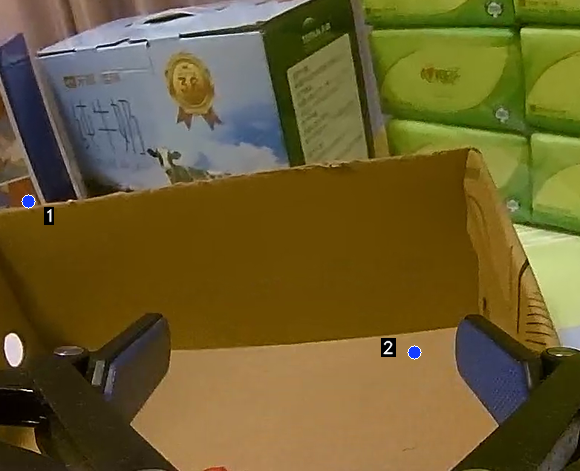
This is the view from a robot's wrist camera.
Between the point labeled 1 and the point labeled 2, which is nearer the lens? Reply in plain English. Looking at the point labeled 2 and the point labeled 1, what sits nearer the lens is the point labeled 2.
